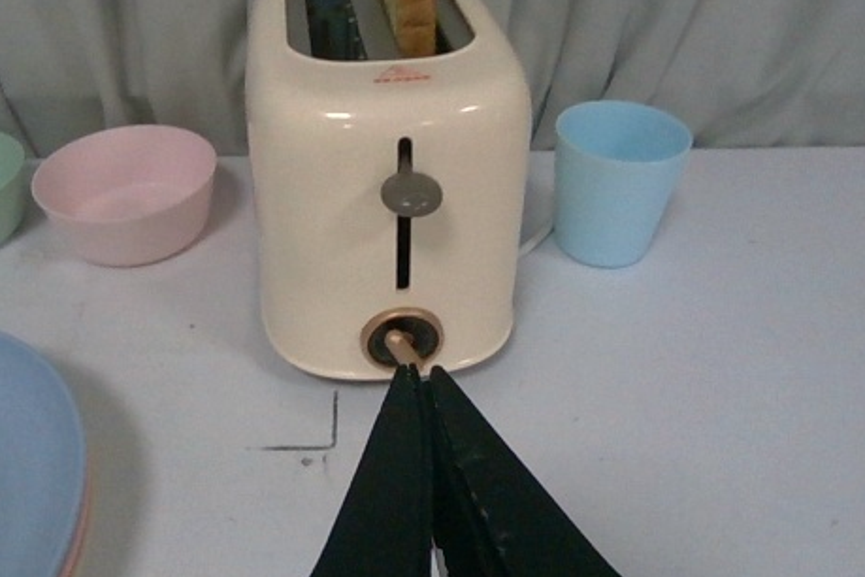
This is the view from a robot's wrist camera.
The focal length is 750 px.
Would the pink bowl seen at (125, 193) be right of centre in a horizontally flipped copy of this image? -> Yes
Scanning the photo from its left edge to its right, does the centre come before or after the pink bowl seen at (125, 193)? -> After
